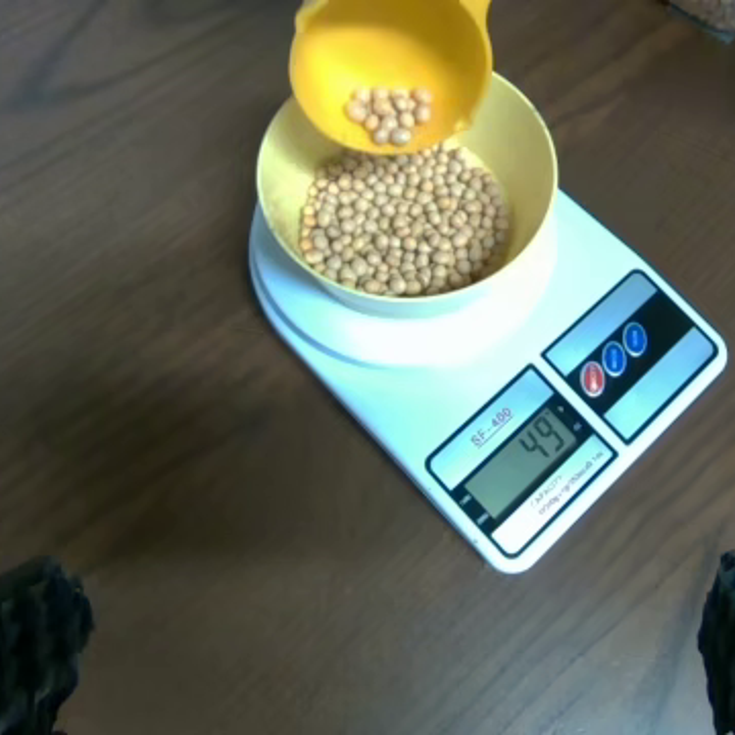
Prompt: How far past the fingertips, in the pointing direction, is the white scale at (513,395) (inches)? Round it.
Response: 7 inches more.

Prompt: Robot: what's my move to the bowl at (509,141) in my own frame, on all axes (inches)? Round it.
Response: Move the gripper 2 inches to the right, 1 inch up and 9 inches forward.

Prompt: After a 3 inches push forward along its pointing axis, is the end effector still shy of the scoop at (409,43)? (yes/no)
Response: Yes.

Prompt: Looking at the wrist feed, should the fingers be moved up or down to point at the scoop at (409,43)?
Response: Up, in its own frame.

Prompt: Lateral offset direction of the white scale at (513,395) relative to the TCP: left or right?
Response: Going by the photo, right.

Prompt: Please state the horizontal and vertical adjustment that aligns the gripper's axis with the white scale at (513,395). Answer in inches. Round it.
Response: To center the white scale at (513,395) on the tool axis, the gripper moves 2 inches to the right and 3 inches down.

